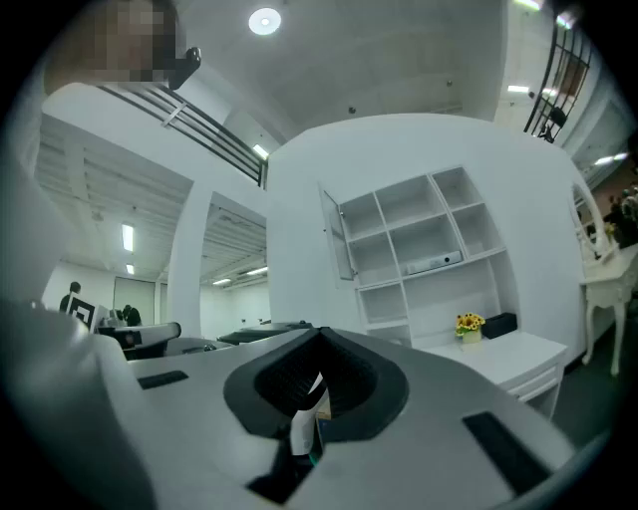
1. How far is it from the surface at (265, 252) over to the far-off open cabinet door at (337, 233), in inches?
116.6
2. If I drew a straight line from the surface at (415, 194) to the surface at (369, 316), how long would it be, in inches?
40.8
3. Work out whether the surface at (224, 260) or the far-off open cabinet door at (337, 233) is the more distant one.
surface at (224, 260)
4. Give me the difference in range between the surface at (254, 288) and the surface at (369, 316), the first being farther. Answer in inches.
178.2
5. Tell me how much more distant the surface at (265, 252) is than the surface at (428, 151). Answer in inches.
94.9
6. So how far away from us is the surface at (197, 263) in this picture, in inches?
40.6
